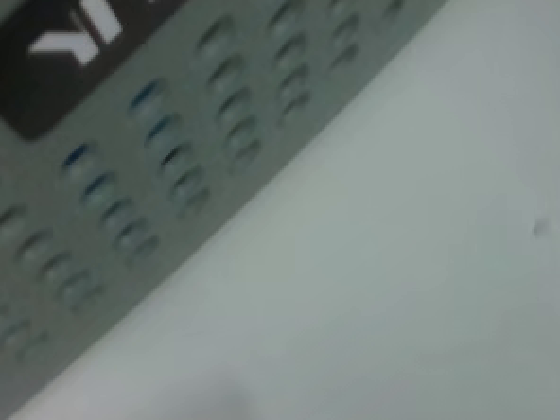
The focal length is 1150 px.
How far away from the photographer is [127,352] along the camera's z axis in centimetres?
19.9

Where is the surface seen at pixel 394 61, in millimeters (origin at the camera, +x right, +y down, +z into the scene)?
(21, -27, 210)

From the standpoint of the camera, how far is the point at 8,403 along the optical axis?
17.5 centimetres

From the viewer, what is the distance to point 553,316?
19.7 centimetres

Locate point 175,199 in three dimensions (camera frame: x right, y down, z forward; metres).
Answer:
(-0.014, -0.001, 0.157)

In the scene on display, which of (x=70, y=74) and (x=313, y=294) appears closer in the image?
(x=70, y=74)

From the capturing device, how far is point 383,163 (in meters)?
0.206

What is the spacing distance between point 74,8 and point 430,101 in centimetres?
11.6

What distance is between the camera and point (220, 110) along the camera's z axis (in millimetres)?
145

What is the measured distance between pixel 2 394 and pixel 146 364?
3.5cm

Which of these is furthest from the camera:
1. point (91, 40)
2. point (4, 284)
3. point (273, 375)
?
point (273, 375)

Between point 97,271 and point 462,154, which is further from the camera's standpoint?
point 462,154

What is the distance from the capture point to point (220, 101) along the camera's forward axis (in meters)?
0.143

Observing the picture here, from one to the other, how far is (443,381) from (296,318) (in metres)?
0.028

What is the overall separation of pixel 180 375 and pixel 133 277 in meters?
0.034

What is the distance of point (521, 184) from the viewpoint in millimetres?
204

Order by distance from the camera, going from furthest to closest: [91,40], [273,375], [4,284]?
[273,375] → [4,284] → [91,40]

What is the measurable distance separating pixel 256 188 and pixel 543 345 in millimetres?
57

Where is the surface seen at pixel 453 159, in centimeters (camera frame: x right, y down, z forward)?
(3.1, -0.9, 20.5)

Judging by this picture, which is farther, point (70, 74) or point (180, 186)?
point (180, 186)

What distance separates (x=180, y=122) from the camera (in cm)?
13.8

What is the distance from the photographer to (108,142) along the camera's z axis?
127 millimetres

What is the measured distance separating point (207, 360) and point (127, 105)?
8.3 centimetres
